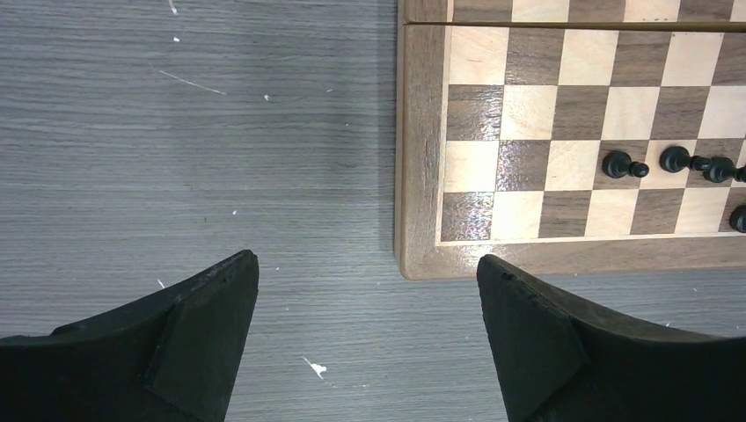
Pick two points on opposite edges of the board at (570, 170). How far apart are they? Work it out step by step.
Real size ≈ 14.3 cm
Opposite edges: (570, 30), (570, 272)
Apparent size = 272 - 30 = 242 px
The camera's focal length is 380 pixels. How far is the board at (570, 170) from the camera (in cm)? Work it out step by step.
Depth = focal length * real size / apparent size = 380 * 14.3 / 242 = 22.5 cm
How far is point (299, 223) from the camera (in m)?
0.243
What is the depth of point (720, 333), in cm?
29.9
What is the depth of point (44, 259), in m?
0.234
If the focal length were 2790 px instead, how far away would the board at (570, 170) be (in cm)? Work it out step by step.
Depth = focal length * real size / apparent size = 2790 * 14.3 / 242 = 164.9 cm
